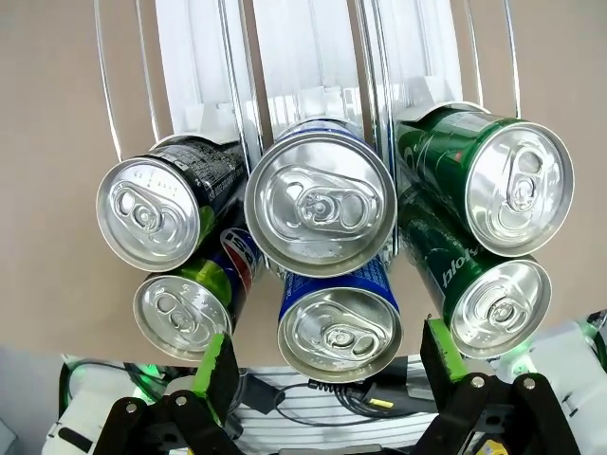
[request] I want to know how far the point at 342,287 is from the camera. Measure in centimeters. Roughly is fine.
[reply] 12 centimeters from the camera.
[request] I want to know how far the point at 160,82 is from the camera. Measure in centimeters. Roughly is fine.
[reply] 23 centimeters from the camera.
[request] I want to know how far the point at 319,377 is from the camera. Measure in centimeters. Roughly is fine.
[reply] 14 centimeters from the camera.
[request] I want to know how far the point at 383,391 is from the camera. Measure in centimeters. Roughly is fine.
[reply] 47 centimeters from the camera.
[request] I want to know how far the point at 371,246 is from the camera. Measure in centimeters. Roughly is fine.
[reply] 12 centimeters from the camera.
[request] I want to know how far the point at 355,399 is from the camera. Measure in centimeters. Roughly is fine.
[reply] 52 centimeters from the camera.
